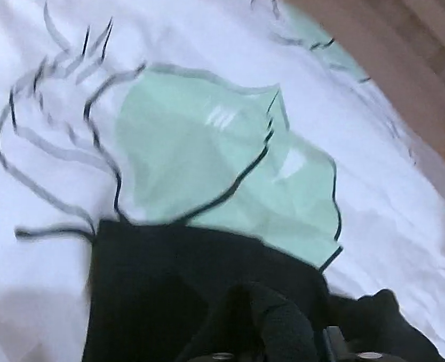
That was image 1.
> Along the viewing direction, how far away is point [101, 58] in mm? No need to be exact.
296 mm
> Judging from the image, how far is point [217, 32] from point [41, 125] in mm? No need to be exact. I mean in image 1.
270 mm
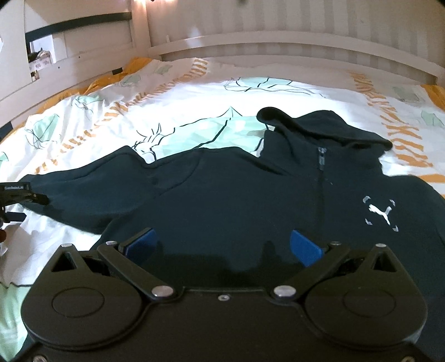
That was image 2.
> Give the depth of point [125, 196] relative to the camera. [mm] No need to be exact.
242 mm
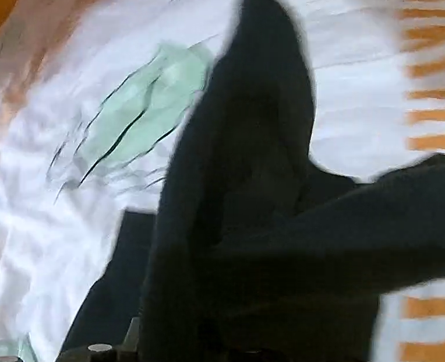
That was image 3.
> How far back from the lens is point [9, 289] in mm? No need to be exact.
479 mm
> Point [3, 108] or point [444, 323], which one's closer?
point [444, 323]
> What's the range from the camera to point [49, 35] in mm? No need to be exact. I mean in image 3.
1017 mm
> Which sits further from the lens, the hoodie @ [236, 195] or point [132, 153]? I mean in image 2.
point [132, 153]
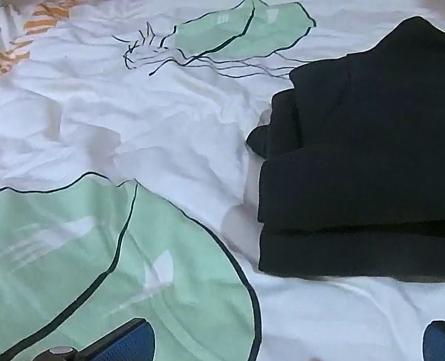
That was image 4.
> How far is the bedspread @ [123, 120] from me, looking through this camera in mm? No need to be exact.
429 mm
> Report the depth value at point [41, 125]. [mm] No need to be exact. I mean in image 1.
208 mm
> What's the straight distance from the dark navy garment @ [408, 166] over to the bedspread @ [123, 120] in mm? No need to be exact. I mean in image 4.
296 mm
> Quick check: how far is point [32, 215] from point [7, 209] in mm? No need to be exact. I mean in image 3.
79 mm
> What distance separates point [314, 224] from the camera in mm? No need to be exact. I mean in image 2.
190 mm
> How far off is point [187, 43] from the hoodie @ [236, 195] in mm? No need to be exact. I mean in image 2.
1180 mm
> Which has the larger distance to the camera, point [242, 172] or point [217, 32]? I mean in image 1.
point [217, 32]
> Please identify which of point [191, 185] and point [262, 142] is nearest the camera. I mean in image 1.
point [191, 185]
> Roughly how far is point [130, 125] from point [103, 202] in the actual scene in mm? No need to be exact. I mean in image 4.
141 mm
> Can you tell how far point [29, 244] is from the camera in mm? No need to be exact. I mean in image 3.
523 mm
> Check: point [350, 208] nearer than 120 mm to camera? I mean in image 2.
no
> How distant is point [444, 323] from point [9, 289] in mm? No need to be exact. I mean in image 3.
473 mm
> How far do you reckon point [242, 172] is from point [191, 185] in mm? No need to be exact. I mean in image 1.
56 mm
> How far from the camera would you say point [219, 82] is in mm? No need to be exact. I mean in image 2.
785 mm
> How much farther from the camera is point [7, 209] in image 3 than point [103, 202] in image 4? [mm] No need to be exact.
311 mm
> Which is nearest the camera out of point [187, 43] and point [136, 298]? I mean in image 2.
point [136, 298]
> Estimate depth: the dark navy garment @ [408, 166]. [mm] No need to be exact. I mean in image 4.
227 mm
